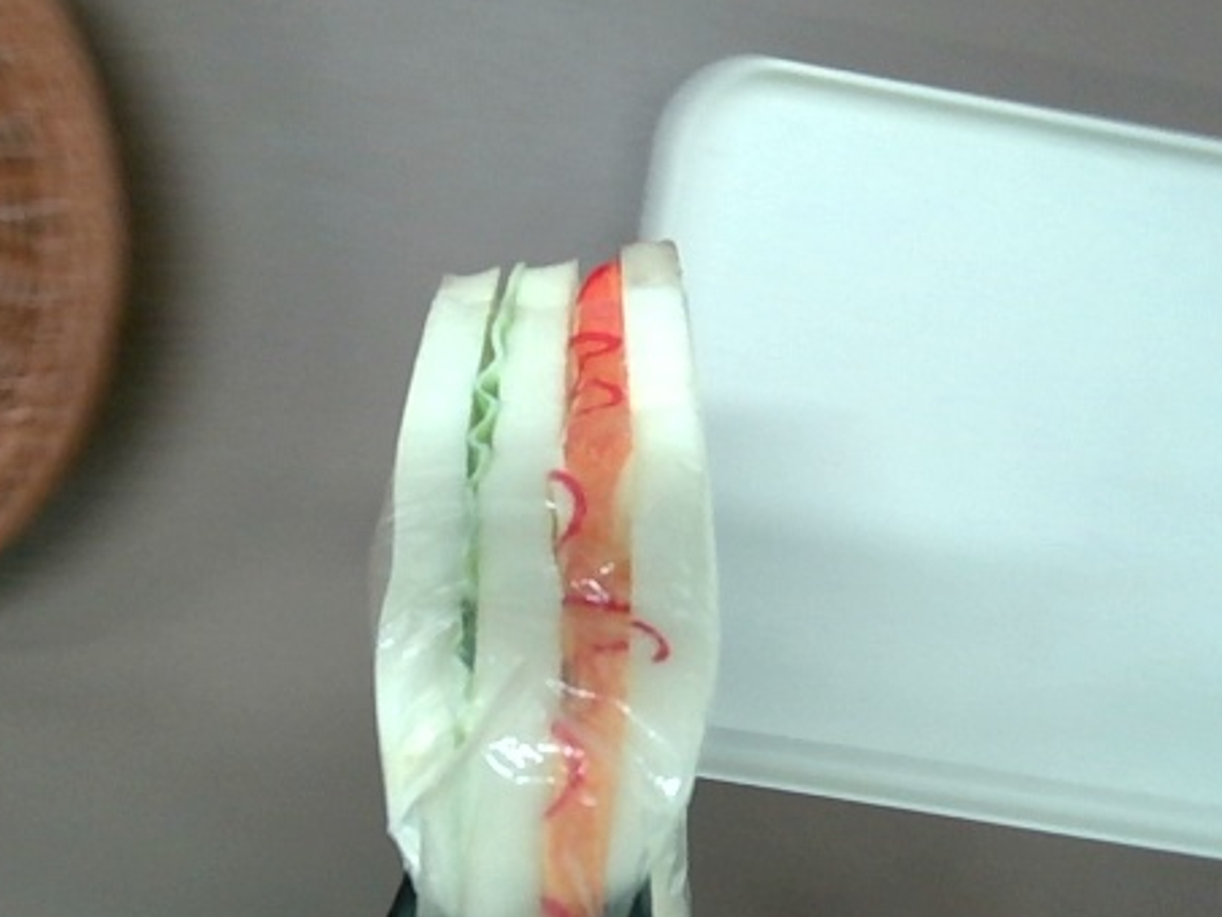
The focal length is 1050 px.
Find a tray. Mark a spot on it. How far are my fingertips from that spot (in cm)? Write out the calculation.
Where the fingertips would meet: pixel (537, 885), depth: about 16.3 cm
Tray: pixel (1066, 442), depth: about 39.4 cm
Forward = object depth - fingertip depth = 39.4 - 16.3 = 23.1 cm
Right of the fingertips: about 18.2 cm
Down from the fingertips: about -9.3 cm
Straight-line distance = sqrt(forward^2 + right^2 + down^2) = sqrt(23.1^2 + 18.2^2 + (-9.3)^2) = 30.8 cm
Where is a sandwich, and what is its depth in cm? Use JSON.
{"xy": [552, 672], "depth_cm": 13.5}
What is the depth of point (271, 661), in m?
0.42
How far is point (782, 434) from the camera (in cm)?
39.5
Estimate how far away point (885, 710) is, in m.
0.42
